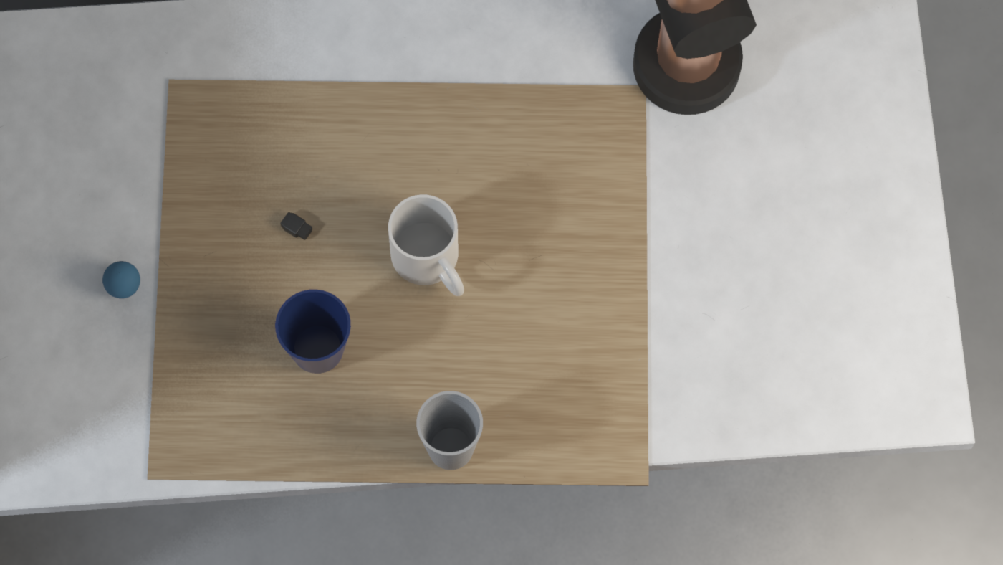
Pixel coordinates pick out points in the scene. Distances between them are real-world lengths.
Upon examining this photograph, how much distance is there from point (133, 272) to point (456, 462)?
0.401m

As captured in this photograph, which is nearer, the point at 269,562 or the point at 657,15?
the point at 657,15

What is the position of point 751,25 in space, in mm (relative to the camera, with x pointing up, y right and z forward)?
(263, 256, 2750)

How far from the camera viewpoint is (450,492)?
11.185ft

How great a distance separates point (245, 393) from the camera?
2819mm

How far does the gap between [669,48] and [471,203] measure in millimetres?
270

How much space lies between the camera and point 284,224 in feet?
9.398

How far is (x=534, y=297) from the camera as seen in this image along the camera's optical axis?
9.366 feet

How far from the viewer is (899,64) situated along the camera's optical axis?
9.662 feet

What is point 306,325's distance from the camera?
2832mm

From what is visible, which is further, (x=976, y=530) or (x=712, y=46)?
(x=976, y=530)

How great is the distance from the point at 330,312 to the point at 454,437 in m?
0.183

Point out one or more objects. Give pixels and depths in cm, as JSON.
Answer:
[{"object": "cup", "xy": [450, 428], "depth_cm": 280.5}]

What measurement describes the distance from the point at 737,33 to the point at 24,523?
119.7 cm

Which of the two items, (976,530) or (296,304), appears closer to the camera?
(296,304)

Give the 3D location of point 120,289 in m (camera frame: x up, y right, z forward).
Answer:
(-0.007, -0.401, 2.822)

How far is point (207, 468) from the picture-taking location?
2.794 meters

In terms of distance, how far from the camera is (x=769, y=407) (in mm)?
2822
